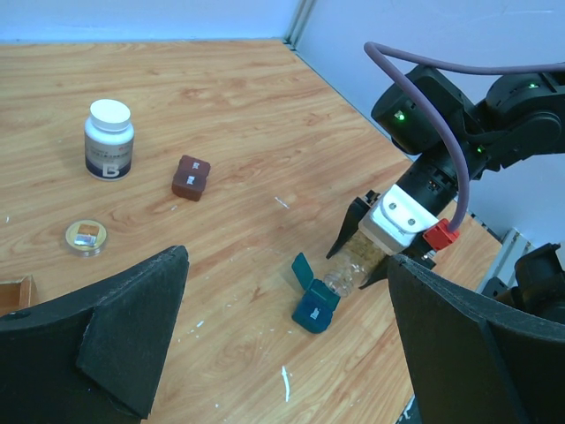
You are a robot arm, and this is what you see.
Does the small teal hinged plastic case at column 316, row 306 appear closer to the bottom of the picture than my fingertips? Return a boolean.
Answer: true
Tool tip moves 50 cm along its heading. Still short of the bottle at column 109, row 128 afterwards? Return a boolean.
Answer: false
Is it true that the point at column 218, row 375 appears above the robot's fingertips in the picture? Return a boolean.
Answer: false
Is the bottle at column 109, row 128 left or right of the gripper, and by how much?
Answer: 19.5 cm to the left
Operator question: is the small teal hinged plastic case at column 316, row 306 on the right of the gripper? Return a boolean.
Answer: true
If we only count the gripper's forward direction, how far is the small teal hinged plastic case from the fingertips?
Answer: 9.2 cm
